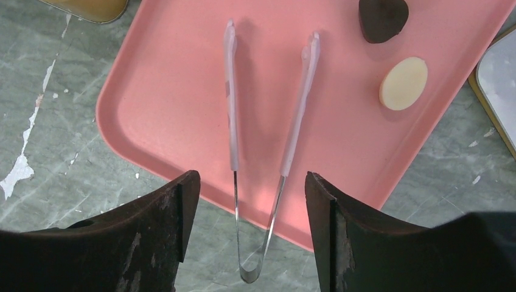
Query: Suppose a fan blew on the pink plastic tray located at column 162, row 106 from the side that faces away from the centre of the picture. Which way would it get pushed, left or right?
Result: Right
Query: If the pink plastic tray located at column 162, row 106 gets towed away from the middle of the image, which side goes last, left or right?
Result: Right
